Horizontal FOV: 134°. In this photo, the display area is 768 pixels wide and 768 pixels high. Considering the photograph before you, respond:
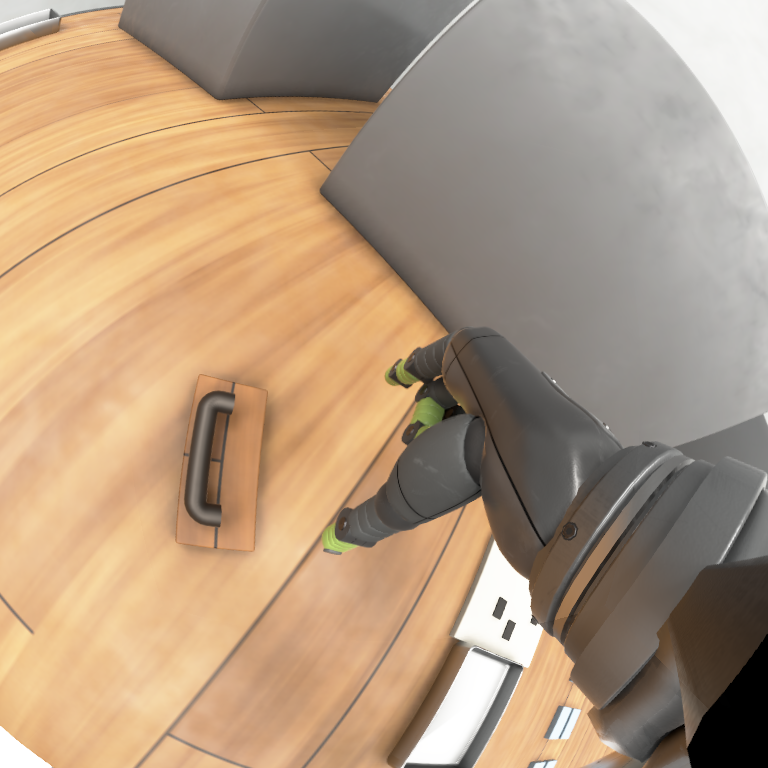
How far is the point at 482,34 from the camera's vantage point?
0.182 meters

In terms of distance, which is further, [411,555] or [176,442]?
[411,555]

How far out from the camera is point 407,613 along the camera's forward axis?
274 mm

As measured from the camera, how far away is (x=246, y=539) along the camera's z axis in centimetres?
20.6

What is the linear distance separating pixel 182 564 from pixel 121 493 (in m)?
0.070

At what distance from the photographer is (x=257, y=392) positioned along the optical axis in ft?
0.826

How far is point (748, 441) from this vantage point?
1.288ft

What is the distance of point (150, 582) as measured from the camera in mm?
166

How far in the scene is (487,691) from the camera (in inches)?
10.96

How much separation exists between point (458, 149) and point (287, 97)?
18.51 inches

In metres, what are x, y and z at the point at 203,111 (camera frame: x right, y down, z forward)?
(-0.286, -0.432, 0.334)

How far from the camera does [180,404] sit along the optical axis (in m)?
0.228

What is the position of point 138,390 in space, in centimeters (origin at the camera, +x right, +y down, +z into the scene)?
(-19.5, 0.5, 21.0)

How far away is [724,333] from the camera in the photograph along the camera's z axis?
23.0 centimetres

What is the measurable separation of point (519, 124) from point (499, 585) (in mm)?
528

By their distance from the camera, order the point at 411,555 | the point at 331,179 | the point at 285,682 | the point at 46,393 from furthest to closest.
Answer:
the point at 331,179 → the point at 411,555 → the point at 285,682 → the point at 46,393

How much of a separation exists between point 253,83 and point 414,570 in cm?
77.4

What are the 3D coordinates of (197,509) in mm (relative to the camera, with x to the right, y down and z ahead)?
(-118, 80, 174)

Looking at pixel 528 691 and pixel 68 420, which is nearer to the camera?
pixel 68 420

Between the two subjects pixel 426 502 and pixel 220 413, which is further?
pixel 220 413

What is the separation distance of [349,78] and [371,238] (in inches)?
20.59

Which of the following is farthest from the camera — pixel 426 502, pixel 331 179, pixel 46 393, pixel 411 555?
pixel 331 179

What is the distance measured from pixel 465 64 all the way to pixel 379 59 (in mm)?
531
